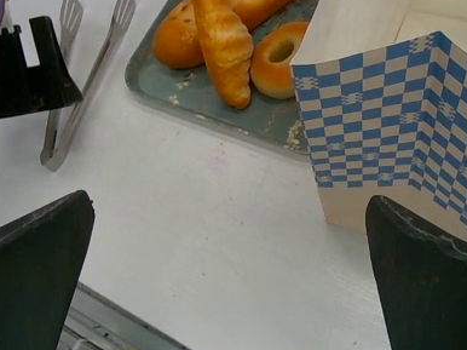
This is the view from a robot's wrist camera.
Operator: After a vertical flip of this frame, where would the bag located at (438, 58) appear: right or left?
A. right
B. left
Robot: A.
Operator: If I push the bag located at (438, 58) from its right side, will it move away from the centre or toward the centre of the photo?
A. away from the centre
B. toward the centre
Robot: B.
